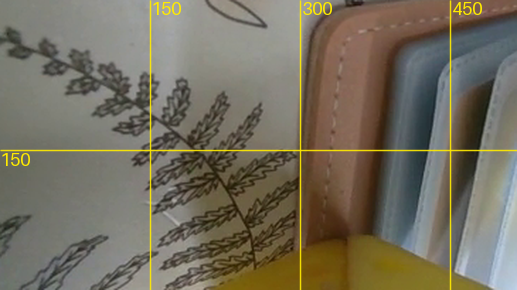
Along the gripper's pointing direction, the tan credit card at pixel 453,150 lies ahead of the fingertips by 0.7 cm.
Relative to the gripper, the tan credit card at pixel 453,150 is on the right.
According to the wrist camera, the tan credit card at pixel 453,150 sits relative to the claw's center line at 1.9 cm up.
